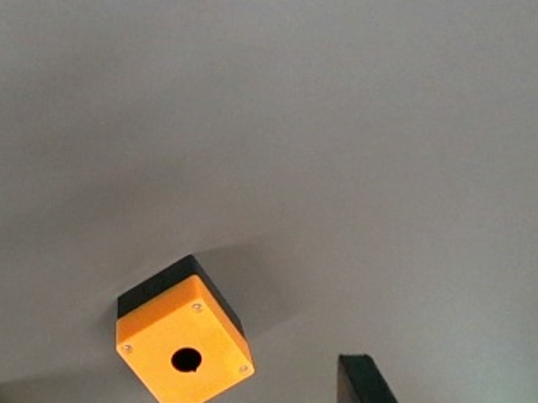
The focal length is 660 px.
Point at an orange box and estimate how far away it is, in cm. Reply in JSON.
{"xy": [180, 338], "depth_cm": 46.5}
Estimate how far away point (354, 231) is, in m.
0.52
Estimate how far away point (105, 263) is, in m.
0.51
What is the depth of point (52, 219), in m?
0.49
